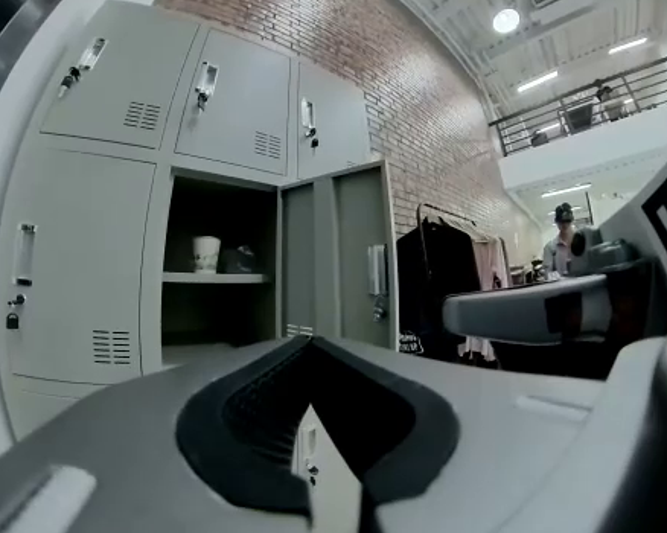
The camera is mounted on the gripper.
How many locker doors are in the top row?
Three.
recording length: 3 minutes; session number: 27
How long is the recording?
The recording is 3 minutes long.
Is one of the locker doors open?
Yes, one is open.
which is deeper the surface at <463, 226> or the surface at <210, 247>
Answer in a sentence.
Given the surface at <463, 226> and the surface at <210, 247>, the farther one from the lens is the surface at <463, 226>.
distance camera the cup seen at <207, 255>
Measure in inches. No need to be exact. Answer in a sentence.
Seen from the camera, the cup seen at <207, 255> lies at a depth of 19 inches.
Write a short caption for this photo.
A wide-angle view of grey metal lockers beside a brick wall, with clothes hanging on a rack nearby.
